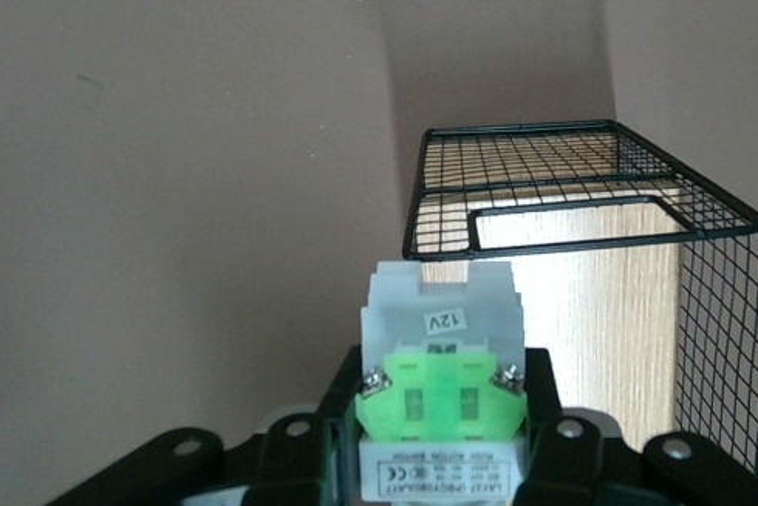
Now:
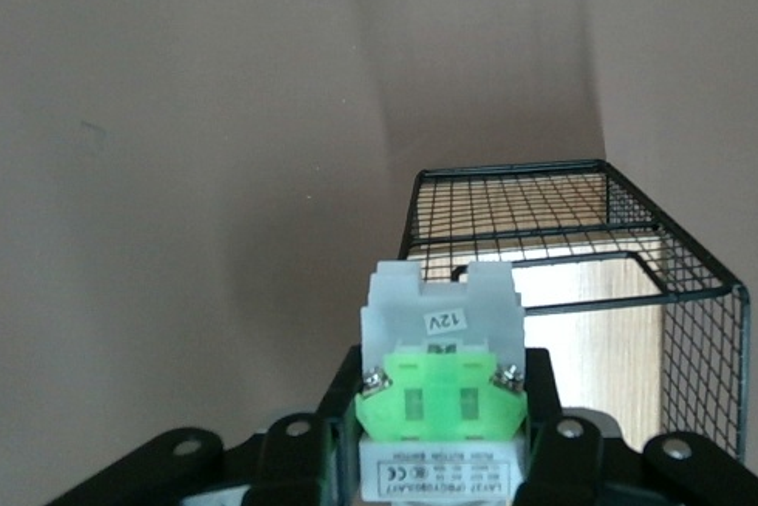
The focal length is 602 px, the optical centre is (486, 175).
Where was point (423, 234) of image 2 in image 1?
[434, 183]
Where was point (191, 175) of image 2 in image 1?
[191, 132]
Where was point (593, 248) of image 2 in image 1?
[611, 193]
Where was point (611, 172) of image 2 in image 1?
[623, 130]
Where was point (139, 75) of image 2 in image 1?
[139, 26]
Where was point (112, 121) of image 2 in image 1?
[110, 74]
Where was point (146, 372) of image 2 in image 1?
[144, 335]
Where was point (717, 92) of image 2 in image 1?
[730, 52]
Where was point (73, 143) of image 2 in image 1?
[70, 97]
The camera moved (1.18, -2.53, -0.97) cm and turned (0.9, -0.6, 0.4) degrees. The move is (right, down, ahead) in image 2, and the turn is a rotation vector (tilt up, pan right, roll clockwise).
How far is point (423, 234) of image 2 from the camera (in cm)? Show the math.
In image 1: (434, 183)
Lens distortion: small
With the camera's turn undone = (434, 183) rotated by (-0.9, 0.6, -0.4) degrees = (440, 193)
Shift in y = 193 − 234 = -41 px
Pixels from centre = 193 − 175 = 18 px
Depth = (focal length × move down − pixels from centre × move ahead) / shift = (602 × (-2.53) − 18 × (-0.97)) / (-41) = (-1523.06 − (-17.46)) / (-41) = -1505.6 / (-41) = 36.7 cm
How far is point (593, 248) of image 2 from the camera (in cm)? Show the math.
In image 1: (611, 193)
Lens distortion: small
With the camera's turn undone = (611, 193) rotated by (-0.9, 0.6, -0.4) degrees = (618, 202)
Shift in y = 202 − 248 = -46 px
Pixels from centre = 202 − 175 = 27 px
Depth = (focal length × move down − pixels from centre × move ahead) / shift = (602 × (-2.53) − 27 × (-0.97)) / (-46) = (-1523.06 − (-26.19)) / (-46) = -1496.87 / (-46) = 32.5 cm
